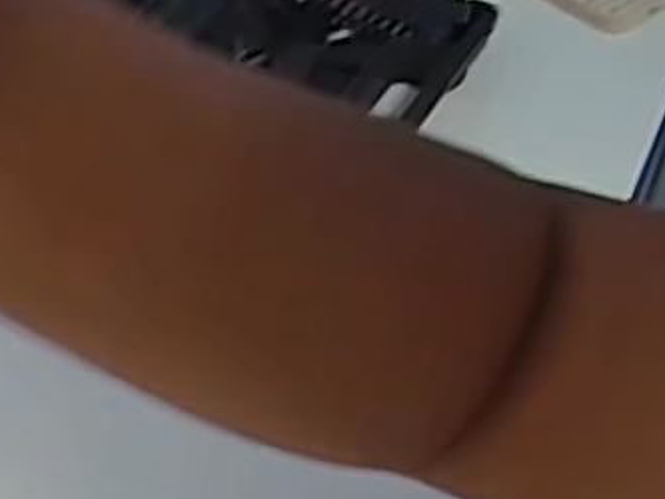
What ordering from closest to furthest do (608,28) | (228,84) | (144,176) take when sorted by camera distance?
1. (144,176)
2. (228,84)
3. (608,28)

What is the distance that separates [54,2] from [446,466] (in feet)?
0.583

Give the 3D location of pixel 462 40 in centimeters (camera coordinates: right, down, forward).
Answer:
(7.4, -11.8, 67.2)

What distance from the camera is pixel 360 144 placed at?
10.91 inches

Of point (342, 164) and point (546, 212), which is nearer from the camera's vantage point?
point (342, 164)

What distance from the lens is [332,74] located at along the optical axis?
0.682 meters

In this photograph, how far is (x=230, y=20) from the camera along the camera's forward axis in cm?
69.6

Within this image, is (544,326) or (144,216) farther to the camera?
(544,326)

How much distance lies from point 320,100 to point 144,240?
70mm

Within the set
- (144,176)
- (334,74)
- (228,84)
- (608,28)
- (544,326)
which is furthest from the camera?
(608,28)

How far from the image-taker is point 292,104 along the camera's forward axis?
26.4 cm

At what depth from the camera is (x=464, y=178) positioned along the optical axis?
31.1cm

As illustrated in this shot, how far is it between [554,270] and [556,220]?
0.065 ft

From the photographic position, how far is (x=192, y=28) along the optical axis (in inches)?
27.38

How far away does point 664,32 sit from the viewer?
0.770 meters

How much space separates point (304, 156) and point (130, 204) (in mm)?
56

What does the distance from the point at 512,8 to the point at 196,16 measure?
18.9 cm

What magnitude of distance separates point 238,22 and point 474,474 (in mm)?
436

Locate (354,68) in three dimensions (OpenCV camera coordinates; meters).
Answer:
(0.013, -0.104, 0.684)

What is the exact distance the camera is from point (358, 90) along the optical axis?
0.686m

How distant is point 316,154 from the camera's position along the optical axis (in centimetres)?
26.2

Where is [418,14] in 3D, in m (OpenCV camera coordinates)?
(0.051, -0.138, 0.700)

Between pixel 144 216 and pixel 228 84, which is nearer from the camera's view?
pixel 144 216
